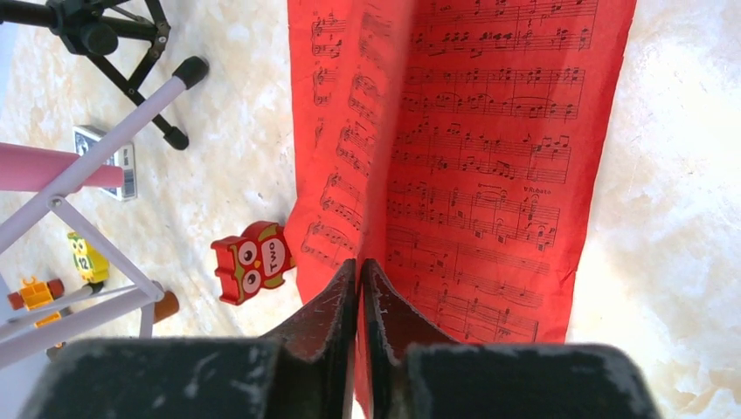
Measuring each object's horizontal distance from the right edge of the image, which is closer, the red page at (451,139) or the red owl toy?

the red page

Of the red page and the red owl toy, how many sit further right in the photo than the red owl toy: none or one?

one

